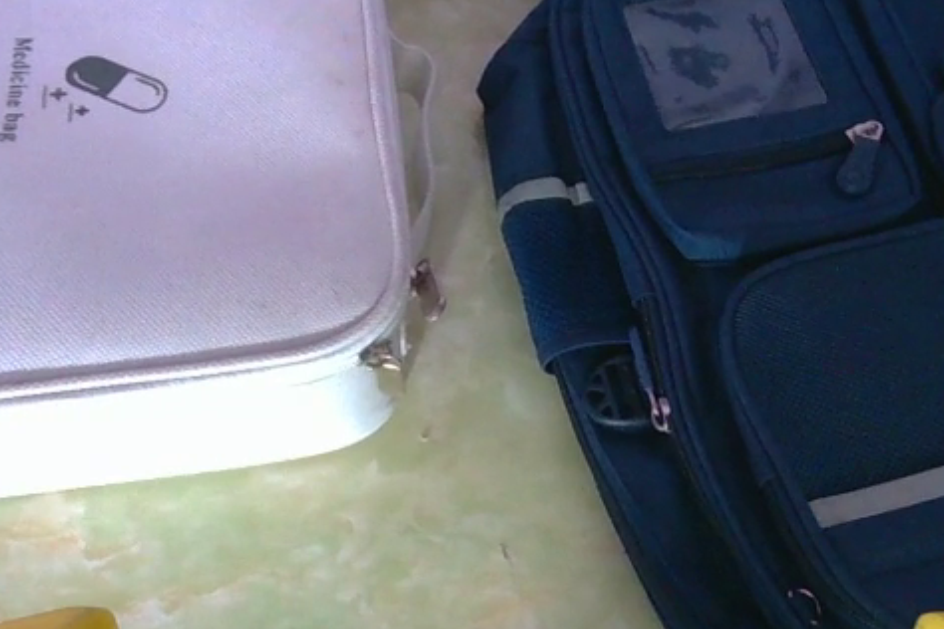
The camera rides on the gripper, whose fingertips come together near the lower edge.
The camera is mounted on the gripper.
To get my fingers lined up with the white medicine bag seen at (108, 160), which way and how far do I move sideways? In millimetres, please.
147 millimetres left

The white medicine bag seen at (108, 160): how far in front of the fingers, along the direction the hand points? In millimetres, please.
206 millimetres

